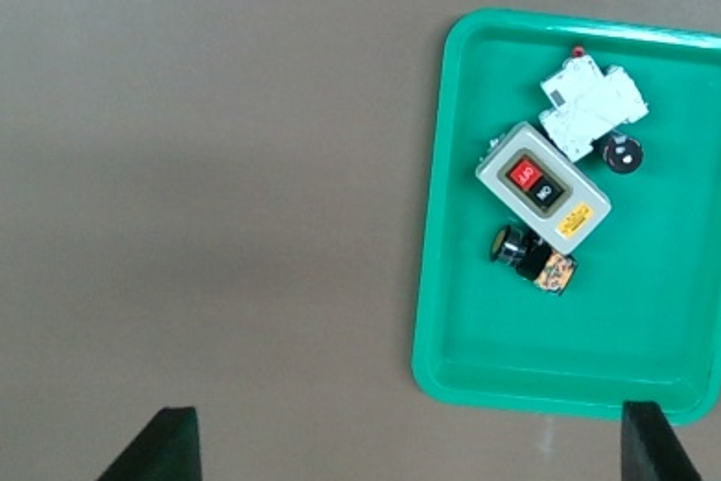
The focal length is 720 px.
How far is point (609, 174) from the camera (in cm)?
60.3
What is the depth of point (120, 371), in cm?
63.0
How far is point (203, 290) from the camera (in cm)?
61.9
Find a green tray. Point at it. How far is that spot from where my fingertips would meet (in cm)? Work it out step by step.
Where the fingertips would meet: pixel (414, 418), depth: about 16.4 cm
Green tray: pixel (640, 328), depth: about 62.2 cm
Ahead = object depth - fingertip depth = 62.2 - 16.4 = 45.8 cm
Right of the fingertips: about 16.8 cm
Down from the fingertips: about 9.6 cm
Distance = sqrt(ahead^2 + right^2 + down^2) = sqrt(45.8^2 + 16.8^2 + 9.6^2) = 49.7 cm
